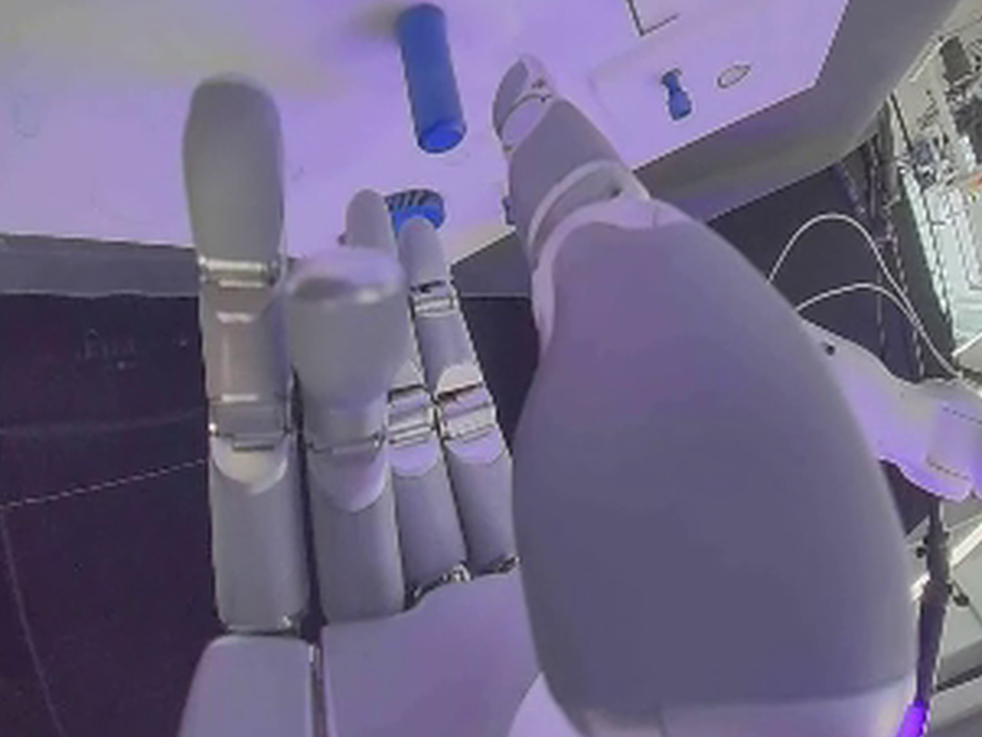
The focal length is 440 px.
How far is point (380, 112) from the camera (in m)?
0.19
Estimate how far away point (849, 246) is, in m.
0.67
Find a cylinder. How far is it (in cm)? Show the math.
Location: (419, 30)
Edge pixels: (417, 8), (444, 152)
Span in pixels = √((444 - 417)² + (152 - 8)²) = 147 px
Actual span ≈ 4.4 cm
Depth = focal length × actual span / span in pixels = 440 × 4.4 / 147 = 13.2 cm
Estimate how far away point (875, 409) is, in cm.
38.8
